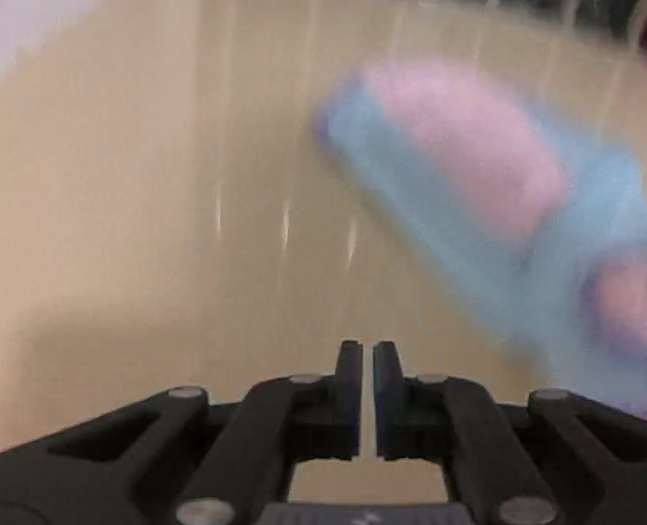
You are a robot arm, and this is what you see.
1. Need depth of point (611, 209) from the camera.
That's 0.391m.
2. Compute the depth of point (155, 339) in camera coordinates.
Maybe 0.265m.
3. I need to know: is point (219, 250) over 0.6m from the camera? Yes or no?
No
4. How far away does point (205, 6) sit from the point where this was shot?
Maybe 0.632m.
